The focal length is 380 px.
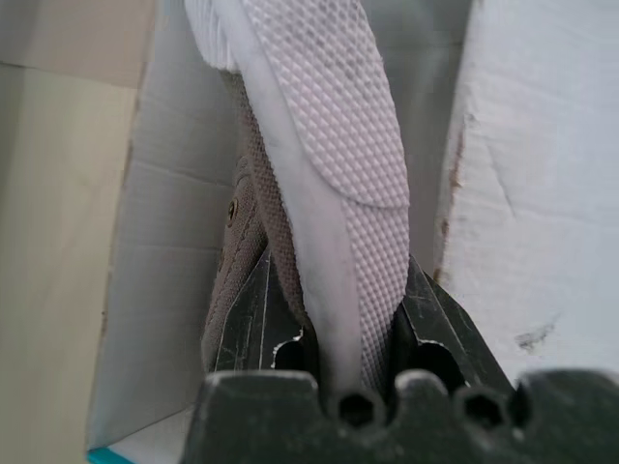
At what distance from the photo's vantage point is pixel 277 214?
0.066m

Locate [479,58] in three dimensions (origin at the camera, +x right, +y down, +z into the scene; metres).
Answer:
(0.050, -0.050, 0.110)

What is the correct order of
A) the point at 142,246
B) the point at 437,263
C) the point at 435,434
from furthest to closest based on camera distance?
the point at 142,246
the point at 437,263
the point at 435,434

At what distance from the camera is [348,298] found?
0.198 ft

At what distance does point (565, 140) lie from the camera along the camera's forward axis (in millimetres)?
114

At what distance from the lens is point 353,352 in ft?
0.206

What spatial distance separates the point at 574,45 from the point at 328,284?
11.2 cm

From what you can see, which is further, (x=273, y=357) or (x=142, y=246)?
(x=142, y=246)

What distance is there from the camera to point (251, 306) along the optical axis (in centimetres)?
6.7

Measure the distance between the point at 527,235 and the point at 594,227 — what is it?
0.024 m

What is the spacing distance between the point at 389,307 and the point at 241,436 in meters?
0.030

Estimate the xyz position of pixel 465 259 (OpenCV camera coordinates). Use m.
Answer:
(0.046, 0.008, 0.109)

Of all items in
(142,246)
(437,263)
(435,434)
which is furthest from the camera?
(142,246)

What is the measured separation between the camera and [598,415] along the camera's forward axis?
0.051 metres

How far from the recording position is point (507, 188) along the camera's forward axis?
11.1 cm

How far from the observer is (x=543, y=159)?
113mm

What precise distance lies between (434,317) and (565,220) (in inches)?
3.07

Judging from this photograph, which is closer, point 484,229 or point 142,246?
point 484,229

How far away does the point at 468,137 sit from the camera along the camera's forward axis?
0.109m

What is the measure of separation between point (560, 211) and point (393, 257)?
0.269ft

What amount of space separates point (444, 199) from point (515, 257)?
0.028 metres

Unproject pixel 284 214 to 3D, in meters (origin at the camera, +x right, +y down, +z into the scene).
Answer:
(-0.003, -0.003, 0.065)
